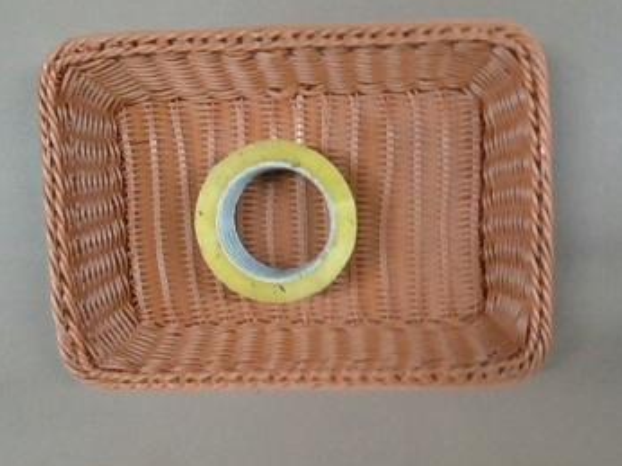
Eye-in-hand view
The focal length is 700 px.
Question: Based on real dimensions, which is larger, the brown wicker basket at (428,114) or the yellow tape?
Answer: the brown wicker basket

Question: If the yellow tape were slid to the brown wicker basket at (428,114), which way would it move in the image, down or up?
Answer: up

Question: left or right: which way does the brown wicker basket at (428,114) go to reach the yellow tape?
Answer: left

